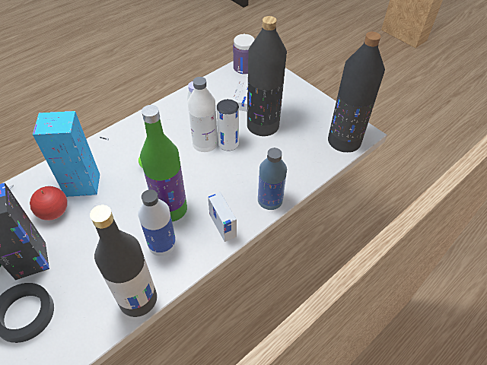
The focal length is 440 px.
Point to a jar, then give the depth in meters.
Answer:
(241, 52), 1.249 meters

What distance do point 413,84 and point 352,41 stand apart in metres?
0.46

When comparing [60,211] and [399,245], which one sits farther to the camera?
[60,211]

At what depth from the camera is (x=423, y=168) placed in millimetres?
1904

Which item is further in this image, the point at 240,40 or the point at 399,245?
the point at 240,40

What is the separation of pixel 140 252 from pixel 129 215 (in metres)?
0.29

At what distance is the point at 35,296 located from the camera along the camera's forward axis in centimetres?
86.9

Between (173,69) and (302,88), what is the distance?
1.22 meters

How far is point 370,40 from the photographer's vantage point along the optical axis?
35.29 inches

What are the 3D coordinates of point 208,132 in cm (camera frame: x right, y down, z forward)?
(-8.5, -12.2, 106.5)

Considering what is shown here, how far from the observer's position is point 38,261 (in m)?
0.88

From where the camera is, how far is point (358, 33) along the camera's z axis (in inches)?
100.16

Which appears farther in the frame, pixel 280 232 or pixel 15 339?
pixel 280 232

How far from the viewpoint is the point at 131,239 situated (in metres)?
0.71

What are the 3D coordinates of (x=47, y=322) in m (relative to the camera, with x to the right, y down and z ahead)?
(-0.374, 0.268, 0.831)

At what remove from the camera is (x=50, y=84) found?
2230 millimetres

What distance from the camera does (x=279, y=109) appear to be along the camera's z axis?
43.56 inches

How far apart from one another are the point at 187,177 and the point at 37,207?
0.34 m
